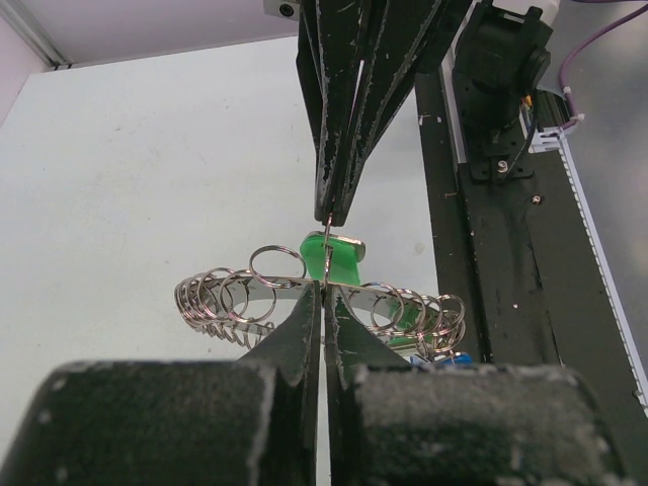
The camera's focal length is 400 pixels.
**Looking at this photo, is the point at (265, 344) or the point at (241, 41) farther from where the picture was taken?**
the point at (241, 41)

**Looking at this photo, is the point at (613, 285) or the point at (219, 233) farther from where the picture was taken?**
the point at (219, 233)

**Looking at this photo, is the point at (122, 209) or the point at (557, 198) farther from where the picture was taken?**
the point at (122, 209)

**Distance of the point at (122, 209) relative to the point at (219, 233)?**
161 millimetres

